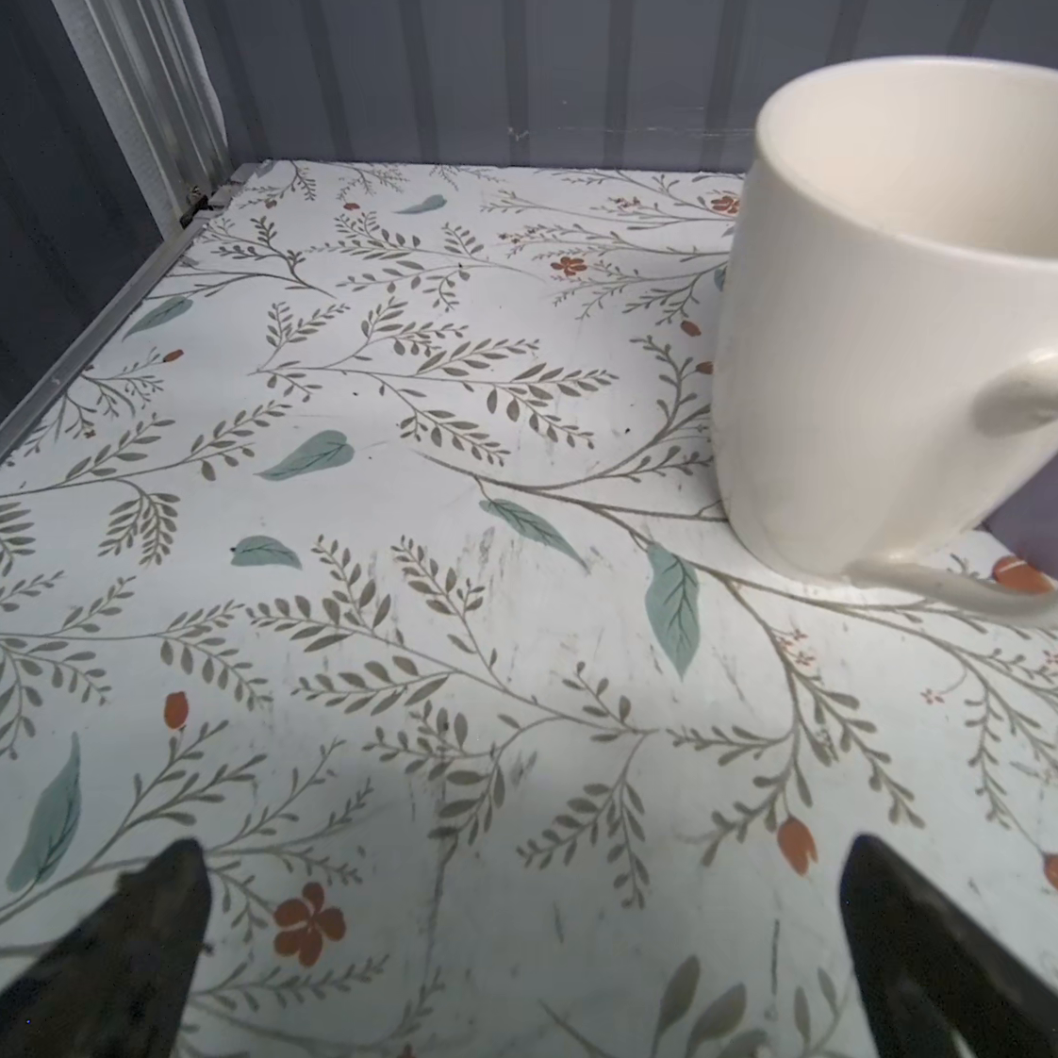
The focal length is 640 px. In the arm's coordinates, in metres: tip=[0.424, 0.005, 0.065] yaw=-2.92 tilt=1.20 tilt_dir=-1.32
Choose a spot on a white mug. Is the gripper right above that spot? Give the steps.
White mug: pixel (990, 218)
Going straight down, the gripper lands at: (532, 951)
Offset right in the image ≈ 0.118 m
Offset up in the image ≈ 0.128 m
Image right, in the arm's axes = (cos(yaw), sin(yaw)) = (cos(-2.92), sin(-2.92)) = (-0.976, -0.220)
Image up, in the arm's axes = (-sin(yaw), cos(yaw)) = (0.220, -0.976)
Move = offset right × image right + offset up × image up = 0.118 × (-0.976, -0.220) + 0.128 × (0.220, -0.976) = (-0.087, -0.151) m
Goal = tip + move = (0.424, 0.005) + (-0.087, -0.151) = (0.337, -0.146) m
Length of the move = √((-0.087)² + (-0.151)²) = 0.174 m
Lined up (within 0.02 m)? 0.174 ≥ 0.02, so no
